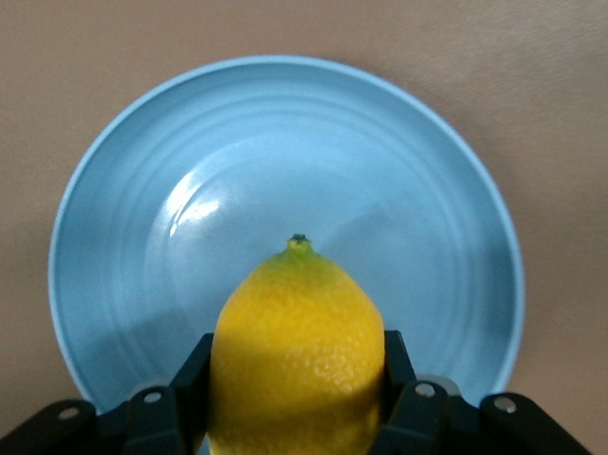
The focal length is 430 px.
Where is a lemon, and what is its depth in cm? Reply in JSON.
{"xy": [299, 353], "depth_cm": 11.1}
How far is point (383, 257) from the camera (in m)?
0.185
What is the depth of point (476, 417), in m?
0.108
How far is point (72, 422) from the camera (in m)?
0.101
